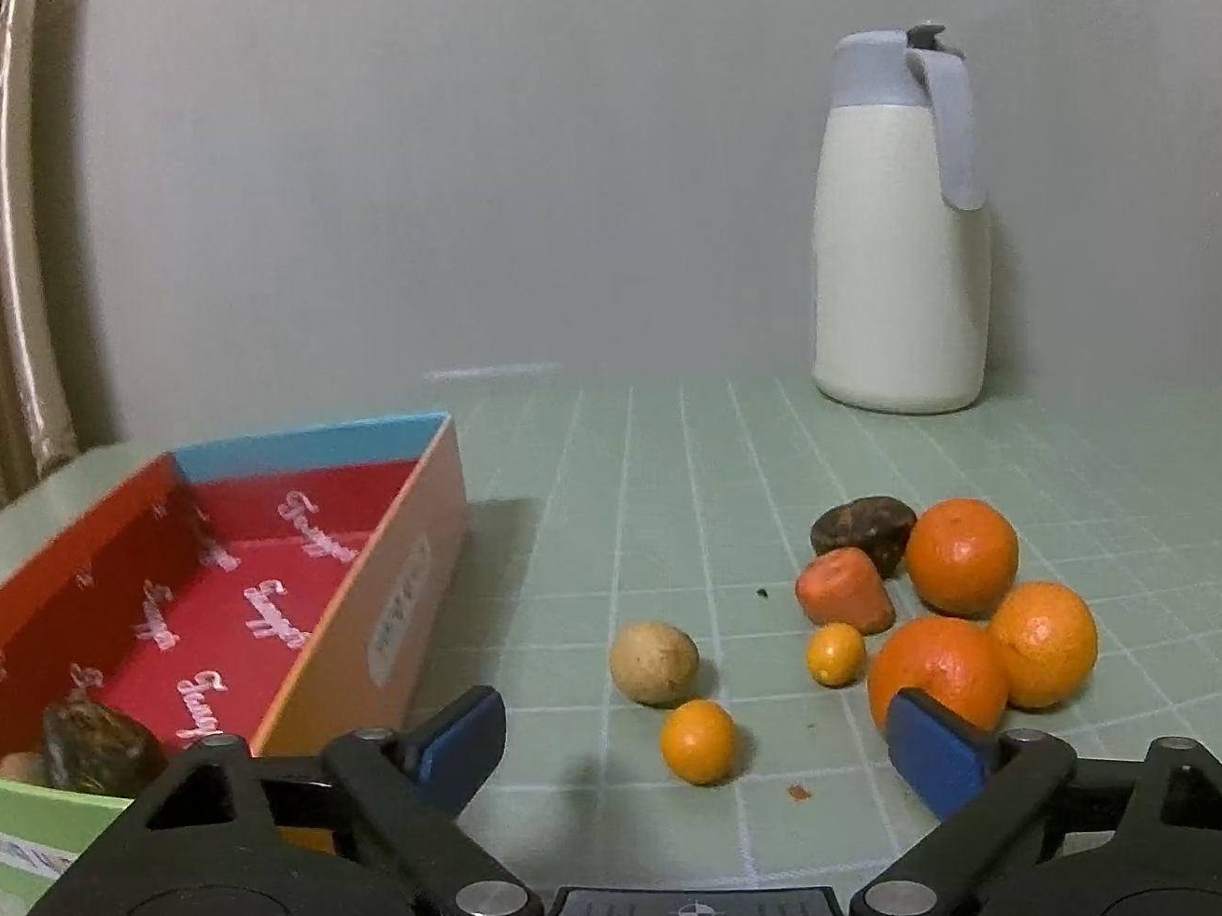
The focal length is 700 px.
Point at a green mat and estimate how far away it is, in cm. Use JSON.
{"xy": [1164, 539], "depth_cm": 29.5}
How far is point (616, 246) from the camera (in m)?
0.534
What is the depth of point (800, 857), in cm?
15.9
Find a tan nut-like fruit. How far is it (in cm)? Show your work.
Location: (654, 661)
Endpoints: (609, 658), (700, 669)
Size in the image = sqrt((700 - 609)**2 + (669 - 658)**2) = 92 px
Actual size ~ 2.8 cm
Distance = focal length * actual size / size in the image = 700 * 2.8 / 92 = 21.3 cm
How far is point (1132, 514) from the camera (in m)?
0.318
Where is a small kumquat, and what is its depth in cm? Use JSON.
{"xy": [697, 740], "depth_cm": 17.7}
